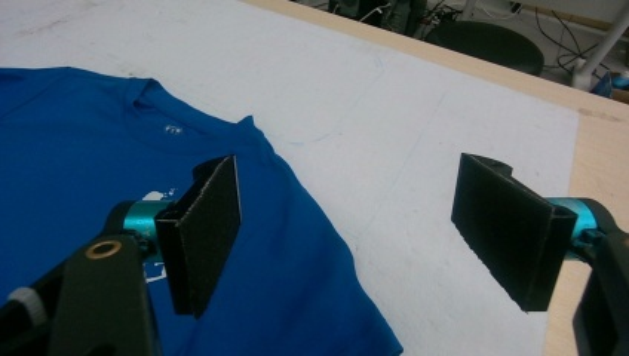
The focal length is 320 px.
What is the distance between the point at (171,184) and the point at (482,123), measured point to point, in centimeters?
~28.5 cm
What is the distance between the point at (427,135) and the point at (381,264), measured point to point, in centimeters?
~14.0 cm
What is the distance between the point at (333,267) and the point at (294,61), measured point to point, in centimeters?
~25.6 cm
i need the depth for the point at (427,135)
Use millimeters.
~297 mm
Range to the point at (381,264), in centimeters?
~21.5 cm
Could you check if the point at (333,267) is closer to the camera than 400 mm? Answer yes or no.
yes
